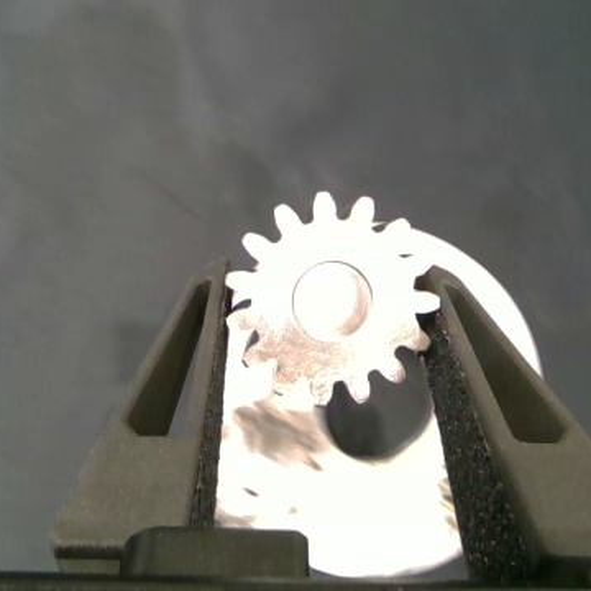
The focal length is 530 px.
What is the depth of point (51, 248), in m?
0.199
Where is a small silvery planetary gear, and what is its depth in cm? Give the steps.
Location: (334, 309)
Endpoints: (244, 329), (428, 268)
Size in the image = √((428 − 244)² + (329 − 268)²) = 194 px
Actual size ≈ 3.9 cm
Depth = focal length × actual size ÷ size in the image = 530 × 3.9 ÷ 194 = 10.7 cm
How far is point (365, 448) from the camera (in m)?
0.215
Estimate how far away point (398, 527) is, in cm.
21.0
